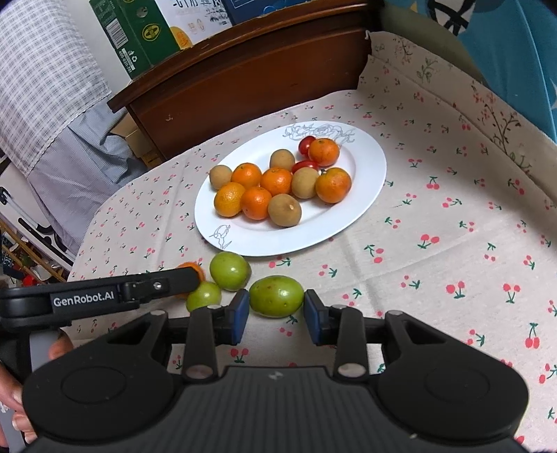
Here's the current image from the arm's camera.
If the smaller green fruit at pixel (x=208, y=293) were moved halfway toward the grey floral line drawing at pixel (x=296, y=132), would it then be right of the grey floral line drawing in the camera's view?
no
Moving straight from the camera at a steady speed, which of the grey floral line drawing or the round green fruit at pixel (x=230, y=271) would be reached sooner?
the round green fruit
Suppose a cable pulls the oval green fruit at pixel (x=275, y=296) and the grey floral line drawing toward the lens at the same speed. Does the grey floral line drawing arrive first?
no
